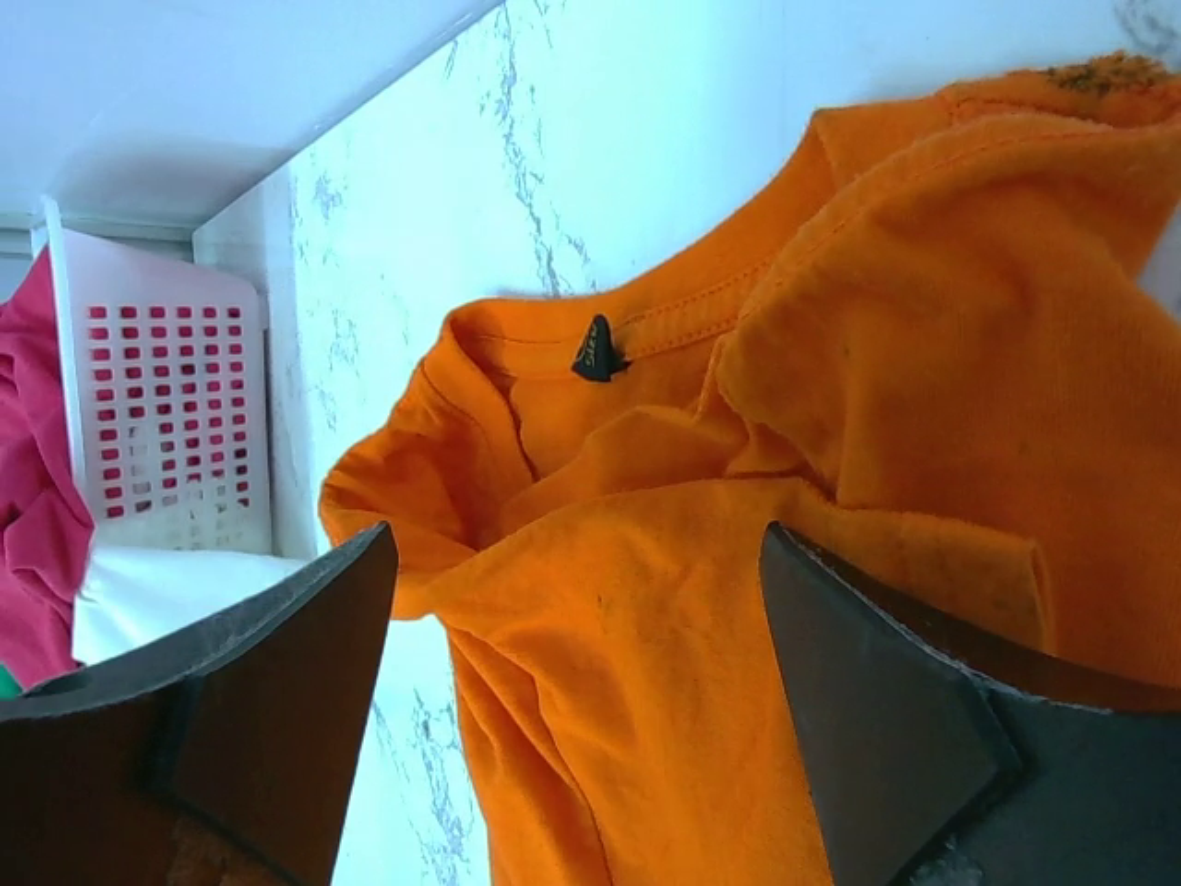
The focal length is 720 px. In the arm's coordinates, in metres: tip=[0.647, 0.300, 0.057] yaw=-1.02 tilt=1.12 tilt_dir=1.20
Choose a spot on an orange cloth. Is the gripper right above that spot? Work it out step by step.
Orange cloth: at (912, 360)
Spot straight below the gripper: (631, 536)
Error right in the picture: about 0.060 m
Error up in the picture: about 0.036 m
Picture right, in the arm's axes = (cos(yaw), sin(yaw)) = (cos(-1.02), sin(-1.02)) = (0.523, -0.852)
Picture up, in the arm's axes = (-sin(yaw), cos(yaw)) = (0.852, 0.523)
Move = error right * picture right + error up * picture up = 0.060 * (0.523, -0.852) + 0.036 * (0.852, 0.523) = (0.062, -0.032) m
Goal = tip + move = (0.647, 0.300) + (0.062, -0.032) = (0.709, 0.268) m
Length of the move = sqrt(0.062^2 + (-0.032)^2) = 0.070 m
Lined up (within 0.02 m)? 0.070 >= 0.02, so no
